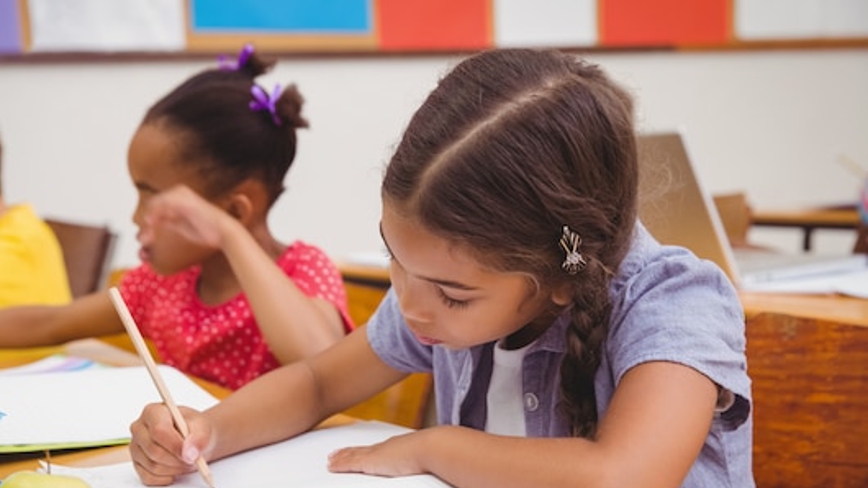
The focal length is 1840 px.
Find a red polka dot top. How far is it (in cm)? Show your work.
Position in the image: (223, 323)
Edge pixels: (141, 331), (344, 295)
Size in the image = √((344 - 141)² + (331 - 295)²) = 206 px
Real size ≈ 22.8 cm
Depth = focal length × real size / size in the image = 1840 × 22.8 / 206 = 203.7 cm
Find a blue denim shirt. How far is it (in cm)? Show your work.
Position in the image: (636, 336)
Edge pixels: (370, 326), (747, 382)
Size in the image = √((747 - 370)² + (382 - 326)²) = 381 px
Real size ≈ 28.2 cm
Depth = focal length × real size / size in the image = 1840 × 28.2 / 381 = 136.2 cm
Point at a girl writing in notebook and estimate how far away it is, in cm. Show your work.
Position in the image: (524, 320)
Edge pixels: (146, 408), (741, 334)
Size in the image = √((741 - 146)² + (408 - 334)²) = 600 px
Real size ≈ 43.6 cm
Depth = focal length × real size / size in the image = 1840 × 43.6 / 600 = 133.7 cm
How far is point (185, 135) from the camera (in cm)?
197.6
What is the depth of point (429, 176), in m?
1.33
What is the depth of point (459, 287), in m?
1.33
